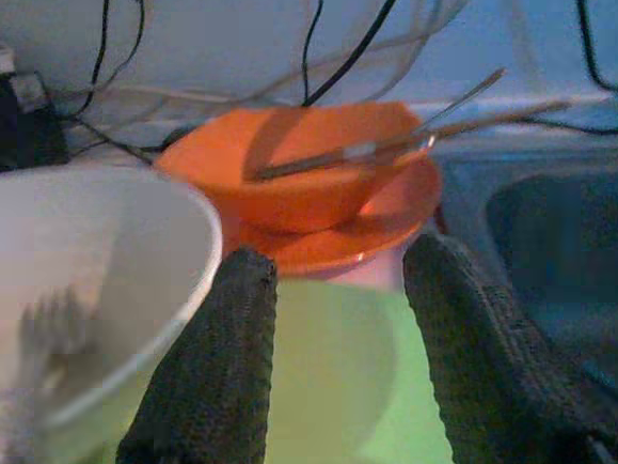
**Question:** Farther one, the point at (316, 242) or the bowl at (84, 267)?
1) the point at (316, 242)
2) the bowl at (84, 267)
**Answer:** 1

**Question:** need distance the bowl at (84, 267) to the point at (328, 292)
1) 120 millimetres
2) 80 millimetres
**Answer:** 1

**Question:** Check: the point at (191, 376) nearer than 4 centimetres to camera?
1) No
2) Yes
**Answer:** 1

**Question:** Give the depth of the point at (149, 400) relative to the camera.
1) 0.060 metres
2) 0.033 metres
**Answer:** 1

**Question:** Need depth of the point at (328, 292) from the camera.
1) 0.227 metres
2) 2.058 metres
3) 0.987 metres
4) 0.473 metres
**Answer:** 1

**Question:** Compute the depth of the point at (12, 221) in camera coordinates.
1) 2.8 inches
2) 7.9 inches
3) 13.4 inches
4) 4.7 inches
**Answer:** 2

